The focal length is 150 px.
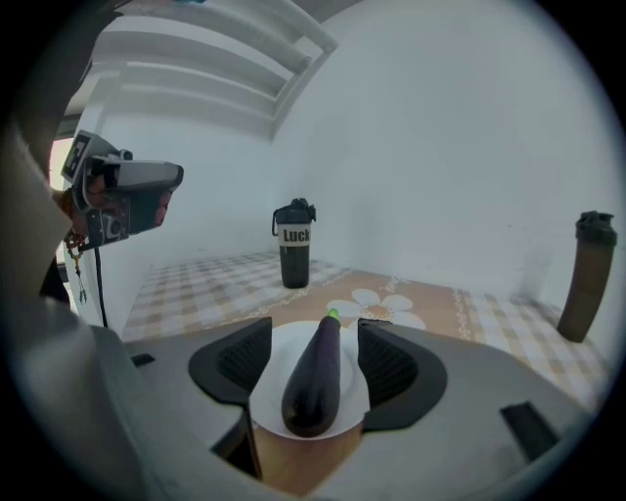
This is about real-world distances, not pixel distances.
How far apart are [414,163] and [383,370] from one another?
19.61 inches

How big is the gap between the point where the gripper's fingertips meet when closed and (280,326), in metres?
0.13

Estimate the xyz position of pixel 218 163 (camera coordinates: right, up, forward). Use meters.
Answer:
(-0.488, 0.435, 0.619)

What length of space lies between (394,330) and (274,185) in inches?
35.23

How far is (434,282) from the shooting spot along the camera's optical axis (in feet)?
1.14

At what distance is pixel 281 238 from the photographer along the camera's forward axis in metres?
0.34

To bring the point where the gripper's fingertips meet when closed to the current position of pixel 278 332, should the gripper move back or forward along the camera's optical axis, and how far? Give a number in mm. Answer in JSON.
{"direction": "forward", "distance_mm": 90}

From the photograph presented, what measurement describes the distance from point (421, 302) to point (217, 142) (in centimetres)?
104.9

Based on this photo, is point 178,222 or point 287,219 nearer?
point 287,219

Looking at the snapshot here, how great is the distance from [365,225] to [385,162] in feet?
0.71

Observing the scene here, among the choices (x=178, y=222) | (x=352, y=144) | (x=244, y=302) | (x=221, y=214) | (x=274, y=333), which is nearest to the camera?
(x=274, y=333)

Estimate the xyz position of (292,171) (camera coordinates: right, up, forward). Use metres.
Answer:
(-0.105, 0.390, 0.695)

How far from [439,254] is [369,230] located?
0.752 feet

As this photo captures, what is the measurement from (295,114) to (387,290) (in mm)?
920

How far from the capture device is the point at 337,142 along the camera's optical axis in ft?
1.66

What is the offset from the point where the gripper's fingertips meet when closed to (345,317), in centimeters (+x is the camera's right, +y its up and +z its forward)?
(6.4, -7.1, 14.1)

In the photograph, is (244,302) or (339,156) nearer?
(244,302)

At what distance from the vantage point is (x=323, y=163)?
0.57 m

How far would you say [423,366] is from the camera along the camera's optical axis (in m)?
0.04

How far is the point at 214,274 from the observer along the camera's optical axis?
0.45 metres

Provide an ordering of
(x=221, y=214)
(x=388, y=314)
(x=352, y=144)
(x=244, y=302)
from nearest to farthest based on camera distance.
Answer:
(x=388, y=314), (x=244, y=302), (x=352, y=144), (x=221, y=214)

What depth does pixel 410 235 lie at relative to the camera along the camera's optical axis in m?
0.39

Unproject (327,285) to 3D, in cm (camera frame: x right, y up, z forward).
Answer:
(3.6, -9.8, 38.8)

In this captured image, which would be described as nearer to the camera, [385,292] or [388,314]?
[388,314]

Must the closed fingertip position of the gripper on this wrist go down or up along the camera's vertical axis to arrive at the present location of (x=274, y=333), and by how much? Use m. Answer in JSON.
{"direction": "down", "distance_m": 0.070}

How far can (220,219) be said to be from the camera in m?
0.67

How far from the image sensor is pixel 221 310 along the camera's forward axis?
0.26 metres
